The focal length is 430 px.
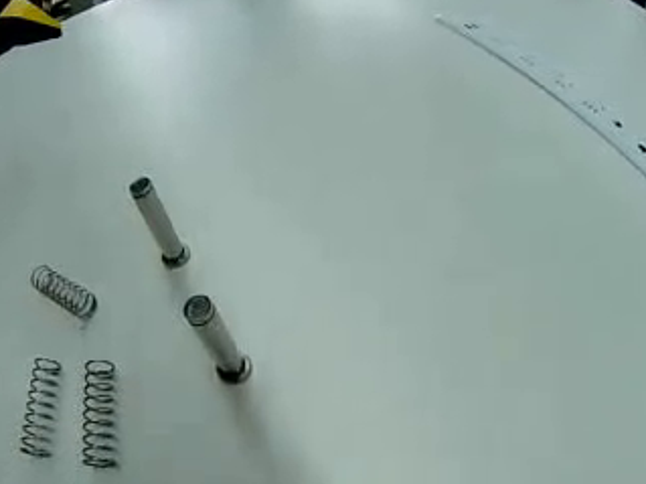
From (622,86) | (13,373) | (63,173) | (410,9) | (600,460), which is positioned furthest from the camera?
(410,9)

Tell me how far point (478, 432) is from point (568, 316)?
0.086 metres

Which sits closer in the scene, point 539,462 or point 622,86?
point 539,462

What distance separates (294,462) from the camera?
0.550 ft

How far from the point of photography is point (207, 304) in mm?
151

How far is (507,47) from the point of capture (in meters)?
0.403

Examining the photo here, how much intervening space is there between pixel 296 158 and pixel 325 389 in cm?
15.9

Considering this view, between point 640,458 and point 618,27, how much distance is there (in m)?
0.660

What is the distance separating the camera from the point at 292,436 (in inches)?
6.89

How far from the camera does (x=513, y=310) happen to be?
8.28 inches

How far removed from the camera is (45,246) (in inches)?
9.92

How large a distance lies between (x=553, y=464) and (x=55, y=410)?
0.251 m

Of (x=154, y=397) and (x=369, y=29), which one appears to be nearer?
(x=154, y=397)

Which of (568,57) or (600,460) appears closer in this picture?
(600,460)

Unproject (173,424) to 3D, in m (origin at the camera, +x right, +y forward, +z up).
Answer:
(-0.070, 0.179, -0.083)

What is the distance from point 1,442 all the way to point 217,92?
0.309 metres

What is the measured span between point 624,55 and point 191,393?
619 millimetres

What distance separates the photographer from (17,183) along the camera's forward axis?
0.983 ft

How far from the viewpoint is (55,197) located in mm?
282

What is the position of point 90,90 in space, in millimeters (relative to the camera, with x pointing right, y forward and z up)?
(-238, 381, 165)

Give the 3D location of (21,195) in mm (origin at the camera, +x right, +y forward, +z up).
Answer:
(-244, 288, 46)

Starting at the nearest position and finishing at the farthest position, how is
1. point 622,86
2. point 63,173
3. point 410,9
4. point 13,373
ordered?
1. point 13,373
2. point 63,173
3. point 622,86
4. point 410,9

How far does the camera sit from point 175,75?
0.376 metres
